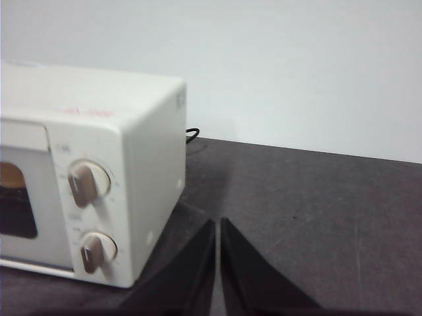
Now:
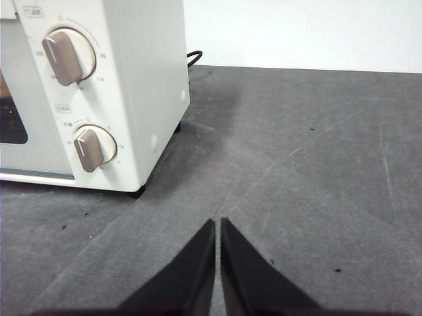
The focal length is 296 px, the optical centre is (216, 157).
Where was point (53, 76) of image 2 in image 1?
[71, 194]
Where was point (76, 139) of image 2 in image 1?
[83, 247]
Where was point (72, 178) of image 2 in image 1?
[72, 270]
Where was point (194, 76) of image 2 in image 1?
[190, 149]
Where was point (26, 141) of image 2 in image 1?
[35, 238]
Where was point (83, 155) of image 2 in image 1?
[87, 260]
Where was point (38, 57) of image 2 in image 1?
[60, 179]
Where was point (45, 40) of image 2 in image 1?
[71, 176]
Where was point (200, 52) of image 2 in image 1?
[197, 130]
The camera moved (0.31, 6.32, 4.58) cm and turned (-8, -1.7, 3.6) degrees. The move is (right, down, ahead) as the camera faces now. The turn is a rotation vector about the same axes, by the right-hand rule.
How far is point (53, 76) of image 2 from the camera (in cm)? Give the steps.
Same point in image 1: (71, 194)
Lens distortion: small
Without the rotation = (71, 194) rotated by (8, 1.7, -3.6) degrees = (84, 161)
Disparity in y = 161 - 76 = 85 px
Pixels from centre = 161 - 157 = 4 px
Depth = (focal length * move down - pixels from centre * move ahead) / disparity = (296 * 6.32 - 4 * 4.58) / 85 = (1870.72 - 18.32) / 85 = 1852.4 / 85 = 21.8 cm
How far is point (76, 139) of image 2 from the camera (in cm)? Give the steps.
Same point in image 1: (83, 247)
Lens distortion: small
Without the rotation = (83, 247) rotated by (8, 1.7, -3.6) degrees = (102, 210)
Disparity in y = 210 - 139 = 71 px
Pixels from centre = 210 - 157 = 53 px
Depth = (focal length * move down - pixels from centre * move ahead) / disparity = (296 * 6.32 - 53 * 4.58) / 71 = (1870.72 - 242.74) / 71 = 1627.98 / 71 = 22.9 cm
